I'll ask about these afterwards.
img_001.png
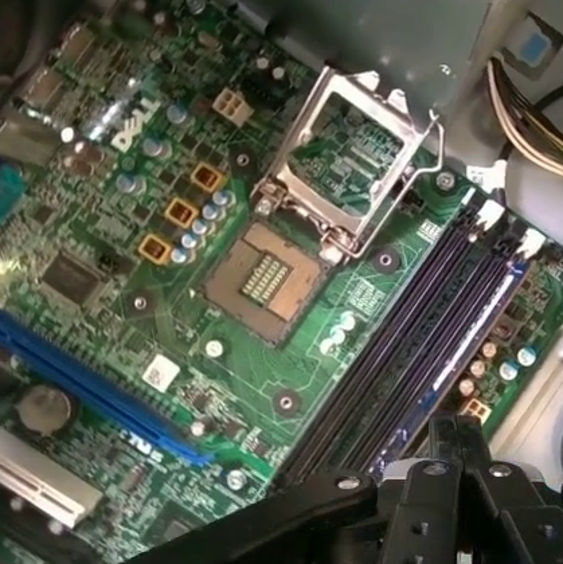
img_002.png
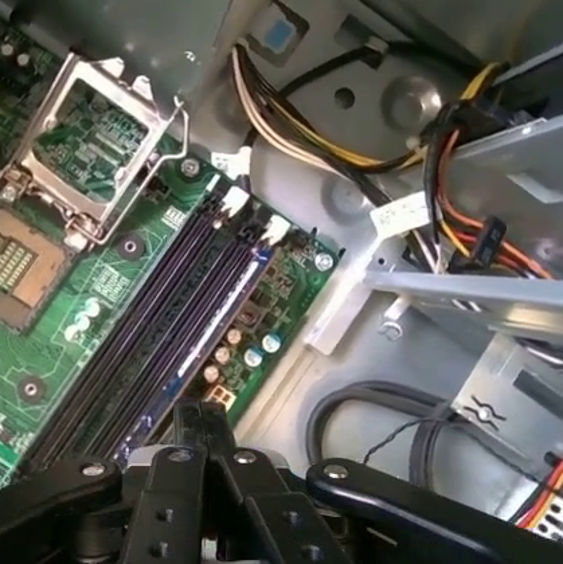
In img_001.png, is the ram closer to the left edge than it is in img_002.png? No.
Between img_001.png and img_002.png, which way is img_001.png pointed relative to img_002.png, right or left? Left.
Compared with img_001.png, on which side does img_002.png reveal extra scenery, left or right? Right.
